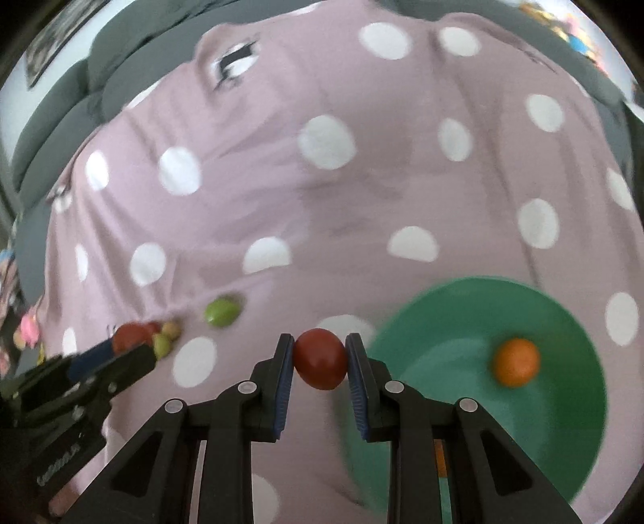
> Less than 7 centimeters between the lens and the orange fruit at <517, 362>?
no
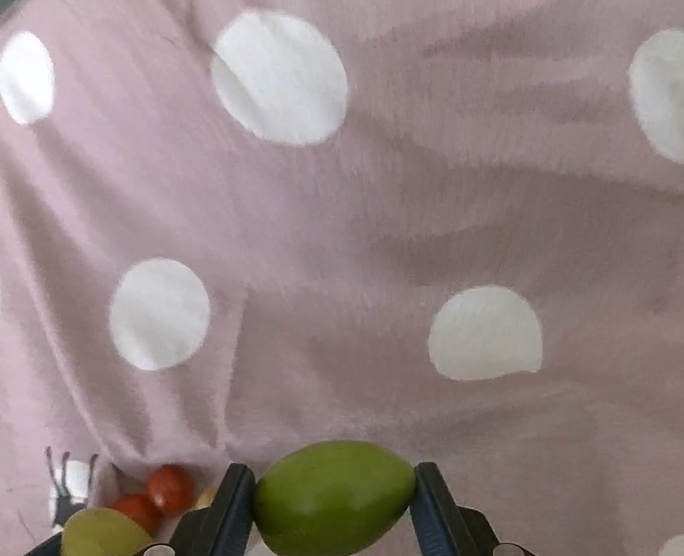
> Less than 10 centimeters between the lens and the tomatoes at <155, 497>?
no
